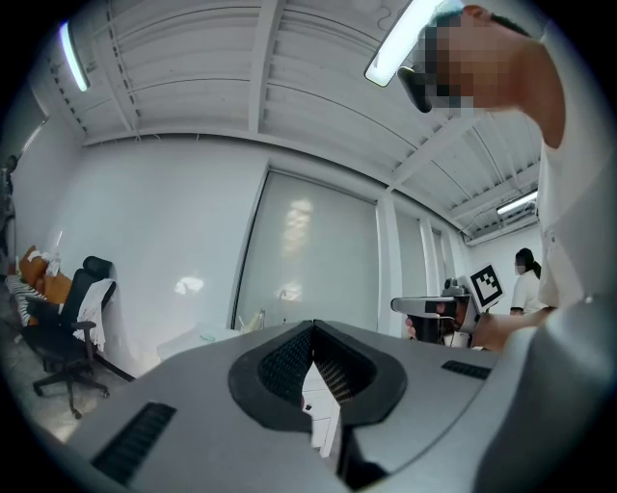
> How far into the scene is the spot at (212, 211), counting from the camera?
1.114 m.
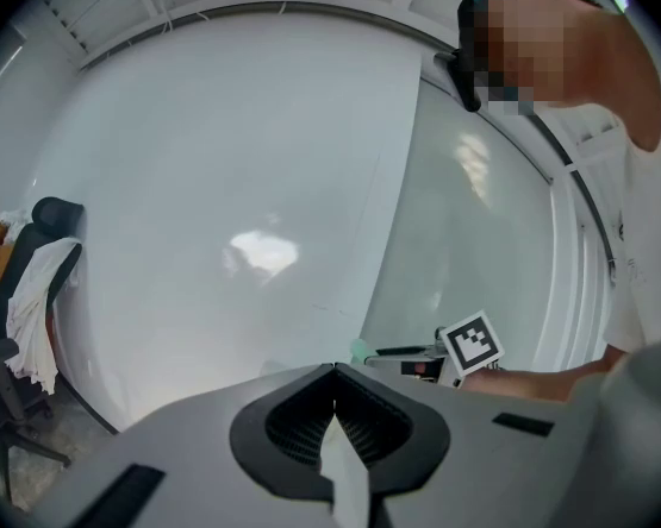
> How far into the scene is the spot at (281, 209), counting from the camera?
0.475 m.
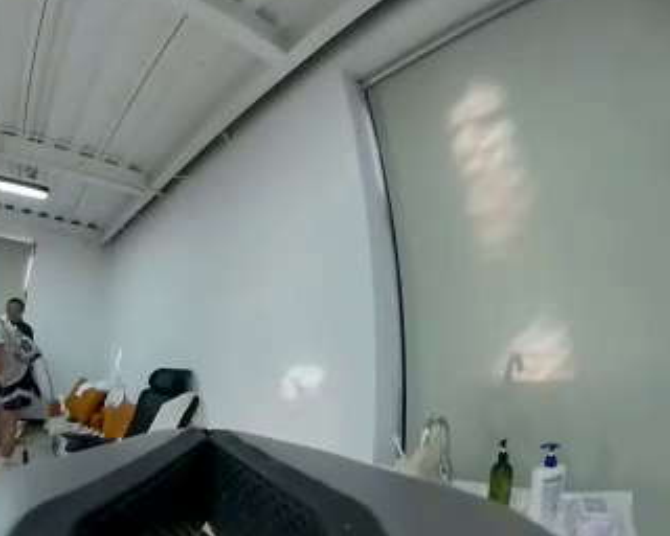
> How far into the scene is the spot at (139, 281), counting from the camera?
2.675 m.
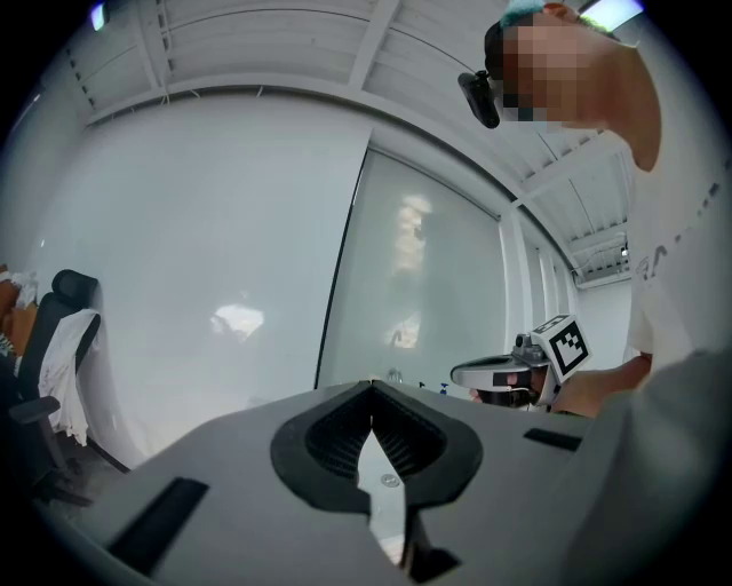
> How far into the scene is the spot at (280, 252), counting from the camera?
0.639 m.
